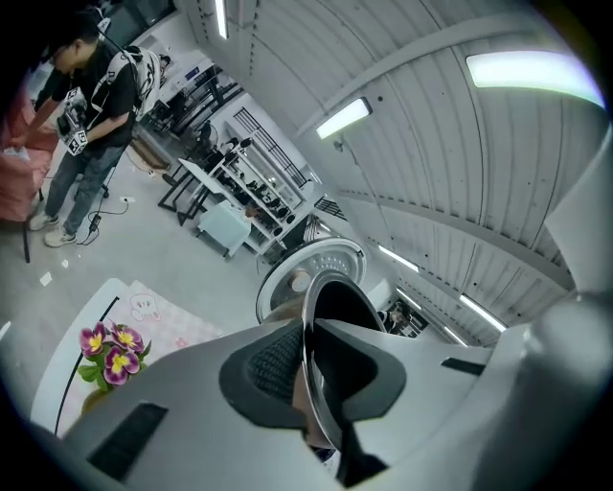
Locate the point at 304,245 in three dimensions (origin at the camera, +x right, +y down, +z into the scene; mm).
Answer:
(-3, -6, 231)

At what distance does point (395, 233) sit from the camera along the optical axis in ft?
10.183

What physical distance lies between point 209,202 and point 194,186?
53.9 centimetres

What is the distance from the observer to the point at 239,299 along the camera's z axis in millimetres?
1814

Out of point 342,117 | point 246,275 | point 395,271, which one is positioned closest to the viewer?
point 342,117

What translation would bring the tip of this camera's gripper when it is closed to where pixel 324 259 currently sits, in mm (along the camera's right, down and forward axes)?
(28, -33, 171)

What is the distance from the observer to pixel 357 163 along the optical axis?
2.101m

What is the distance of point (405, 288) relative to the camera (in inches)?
162.94

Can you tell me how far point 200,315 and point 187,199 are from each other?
2320 millimetres

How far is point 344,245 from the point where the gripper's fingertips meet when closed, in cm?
18.1

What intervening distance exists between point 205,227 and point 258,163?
1.961 metres

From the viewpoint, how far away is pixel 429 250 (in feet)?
7.891

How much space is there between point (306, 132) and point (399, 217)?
272.0 centimetres

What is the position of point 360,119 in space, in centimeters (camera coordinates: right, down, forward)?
(59.8, -141.4, 121.7)

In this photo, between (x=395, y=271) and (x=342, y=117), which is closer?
(x=342, y=117)

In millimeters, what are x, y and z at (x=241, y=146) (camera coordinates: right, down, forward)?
(-1271, -2047, 2404)

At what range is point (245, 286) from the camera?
2152mm

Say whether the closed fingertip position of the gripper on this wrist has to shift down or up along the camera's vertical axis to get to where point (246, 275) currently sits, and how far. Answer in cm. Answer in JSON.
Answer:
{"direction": "down", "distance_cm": 41.7}

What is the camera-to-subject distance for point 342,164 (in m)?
2.845

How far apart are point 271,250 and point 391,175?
307.2 cm

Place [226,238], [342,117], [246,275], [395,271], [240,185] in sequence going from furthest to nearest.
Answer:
[395,271] > [240,185] > [246,275] > [226,238] > [342,117]

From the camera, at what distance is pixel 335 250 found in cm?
27.9

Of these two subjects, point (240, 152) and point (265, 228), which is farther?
point (265, 228)

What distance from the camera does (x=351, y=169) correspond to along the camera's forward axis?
2.738 meters

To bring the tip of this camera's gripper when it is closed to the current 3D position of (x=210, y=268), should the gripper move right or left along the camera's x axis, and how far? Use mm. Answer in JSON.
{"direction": "left", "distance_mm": 1284}

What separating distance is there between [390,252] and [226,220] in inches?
136.72
